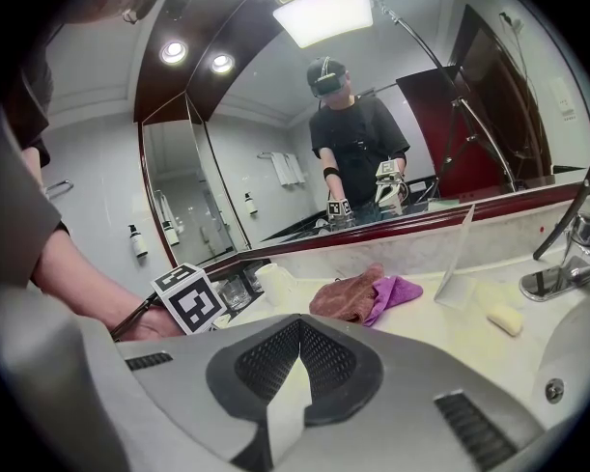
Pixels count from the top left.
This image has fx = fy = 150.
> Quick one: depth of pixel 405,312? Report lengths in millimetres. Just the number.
191
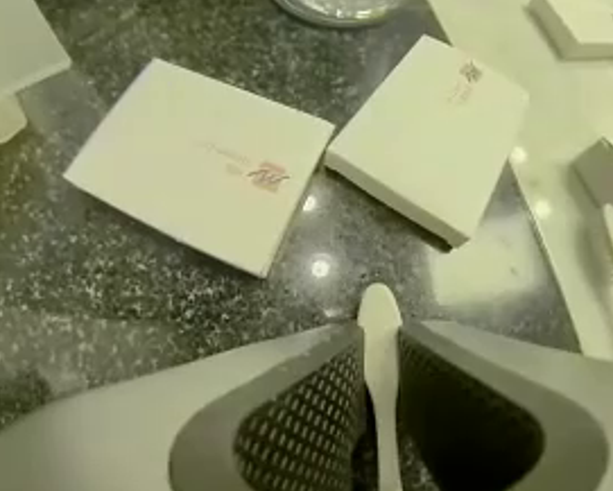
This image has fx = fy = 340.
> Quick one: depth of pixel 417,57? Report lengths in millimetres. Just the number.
128
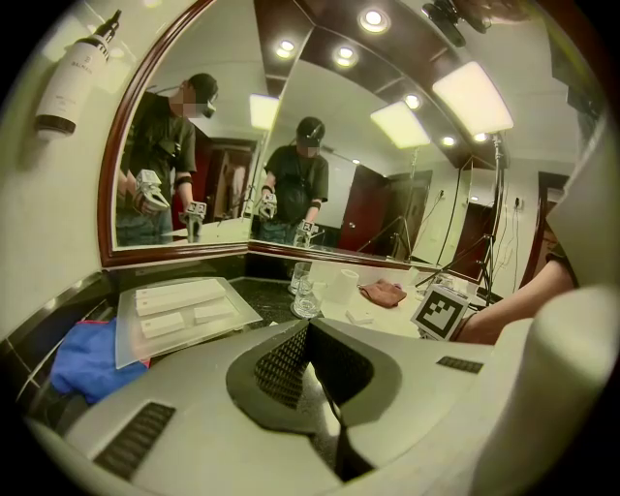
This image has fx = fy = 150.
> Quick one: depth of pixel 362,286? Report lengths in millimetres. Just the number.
624
